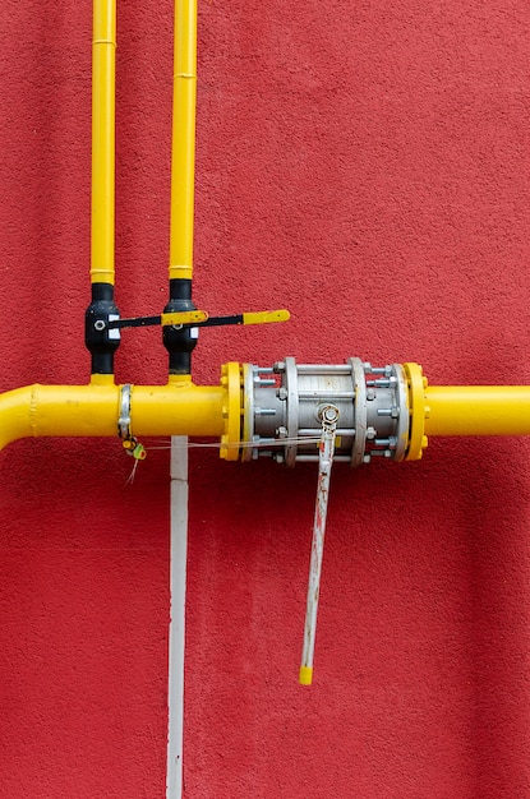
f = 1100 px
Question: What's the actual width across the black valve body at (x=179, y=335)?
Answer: 0.07m.

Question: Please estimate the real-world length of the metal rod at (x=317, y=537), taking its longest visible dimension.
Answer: 0.60m.

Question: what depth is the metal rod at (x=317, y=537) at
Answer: 2.36m.

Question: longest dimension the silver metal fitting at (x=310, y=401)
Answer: 0.35m.

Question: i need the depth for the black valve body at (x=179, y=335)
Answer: 2.45m.

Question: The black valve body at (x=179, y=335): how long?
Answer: 0.21m.

